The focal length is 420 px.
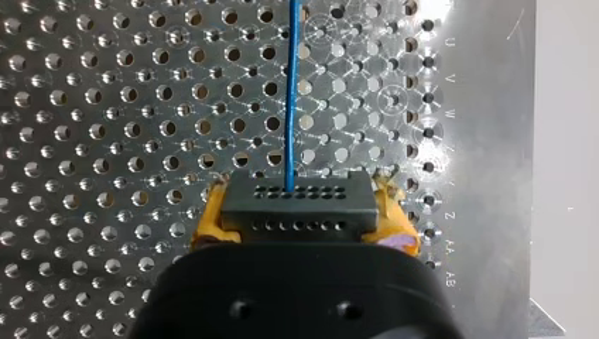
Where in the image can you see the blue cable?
[291,91]

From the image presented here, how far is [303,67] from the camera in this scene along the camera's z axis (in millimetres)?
241

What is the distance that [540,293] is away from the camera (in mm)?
277

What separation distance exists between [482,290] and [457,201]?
5.8 centimetres

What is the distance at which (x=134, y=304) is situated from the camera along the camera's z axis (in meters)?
0.26

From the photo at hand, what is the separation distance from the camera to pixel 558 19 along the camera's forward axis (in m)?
0.24

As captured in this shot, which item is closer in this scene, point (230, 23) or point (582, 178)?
point (230, 23)

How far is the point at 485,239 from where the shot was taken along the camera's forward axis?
0.26 meters

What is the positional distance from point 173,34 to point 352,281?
0.20 metres

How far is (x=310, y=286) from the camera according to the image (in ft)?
0.25

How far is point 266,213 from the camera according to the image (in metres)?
0.11

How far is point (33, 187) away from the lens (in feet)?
0.81

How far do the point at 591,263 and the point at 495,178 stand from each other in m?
0.09

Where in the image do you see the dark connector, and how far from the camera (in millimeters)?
(297, 205), 115 millimeters

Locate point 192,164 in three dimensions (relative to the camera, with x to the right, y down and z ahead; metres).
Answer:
(-0.062, -0.006, 0.247)

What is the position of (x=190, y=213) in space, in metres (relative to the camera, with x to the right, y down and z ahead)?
(-0.064, 0.023, 0.252)

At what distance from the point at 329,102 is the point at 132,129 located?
0.12 m

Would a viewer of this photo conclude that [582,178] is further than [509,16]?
Yes
